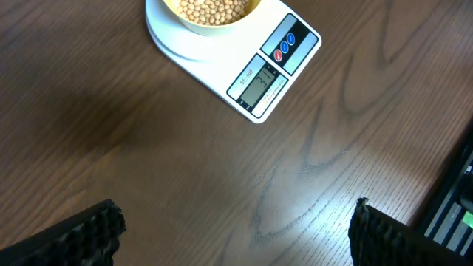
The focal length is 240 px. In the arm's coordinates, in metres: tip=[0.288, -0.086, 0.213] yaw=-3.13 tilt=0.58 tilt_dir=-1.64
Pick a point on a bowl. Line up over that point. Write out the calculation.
Bowl: at (204, 29)
Going straight down, the gripper lands at: (228, 179)
Gap right in the image: about -0.030 m
Gap up in the image: about 0.165 m
Image right, in the arm's axes = (cos(yaw), sin(yaw)) = (cos(-3.13), sin(-3.13)) = (-1.000, -0.012)
Image up, in the arm's axes = (-sin(yaw), cos(yaw)) = (0.012, -1.000)
Move = gap right * image right + gap up * image up = -0.030 * (-1.000, -0.012) + 0.165 * (0.012, -1.000) = (0.032, -0.165) m
Target = tip + move = (0.288, -0.086) + (0.032, -0.165) = (0.320, -0.251) m
Length of the move = sqrt(0.032^2 + (-0.165)^2) = 0.168 m
Already lined up (within 0.02 m)? 0.168 >= 0.02, so no
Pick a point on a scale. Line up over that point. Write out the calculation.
Scale: at (248, 63)
Going straight down, the gripper lands at: (228, 179)
Gap right in the image: about 0.024 m
Gap up in the image: about 0.149 m
Image right, in the arm's axes = (cos(yaw), sin(yaw)) = (cos(-3.13), sin(-3.13)) = (-1.000, -0.012)
Image up, in the arm's axes = (-sin(yaw), cos(yaw)) = (0.012, -1.000)
Move = gap right * image right + gap up * image up = 0.024 * (-1.000, -0.012) + 0.149 * (0.012, -1.000) = (-0.022, -0.149) m
Target = tip + move = (0.288, -0.086) + (-0.022, -0.149) = (0.266, -0.235) m
Length of the move = sqrt((-0.022)^2 + (-0.149)^2) = 0.151 m
Already lined up (within 0.02 m)? 0.151 >= 0.02, so no
